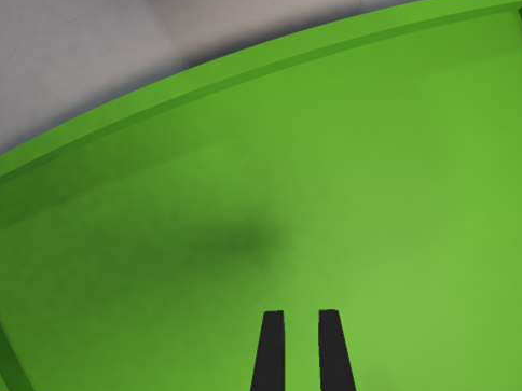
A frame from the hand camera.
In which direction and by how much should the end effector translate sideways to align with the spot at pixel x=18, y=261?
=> Left: 11.7 centimeters.
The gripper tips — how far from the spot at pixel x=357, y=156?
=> 6.3 centimeters.
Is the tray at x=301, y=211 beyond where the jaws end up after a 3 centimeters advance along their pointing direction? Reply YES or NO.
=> YES.
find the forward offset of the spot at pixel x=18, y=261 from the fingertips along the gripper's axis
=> 3.3 centimeters.
